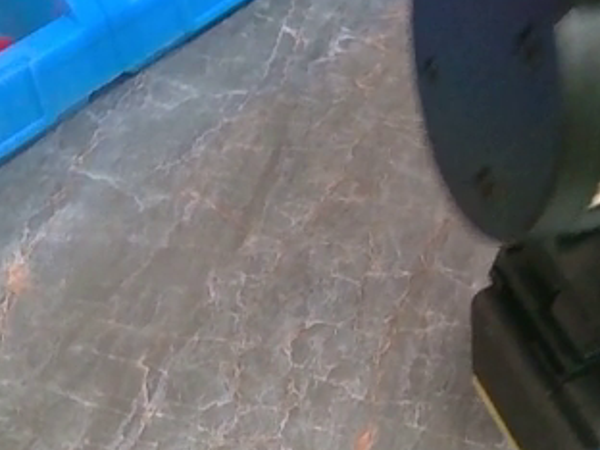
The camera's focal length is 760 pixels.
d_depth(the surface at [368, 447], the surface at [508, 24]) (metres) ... 0.182
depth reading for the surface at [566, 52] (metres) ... 0.093
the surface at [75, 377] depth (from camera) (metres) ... 0.312
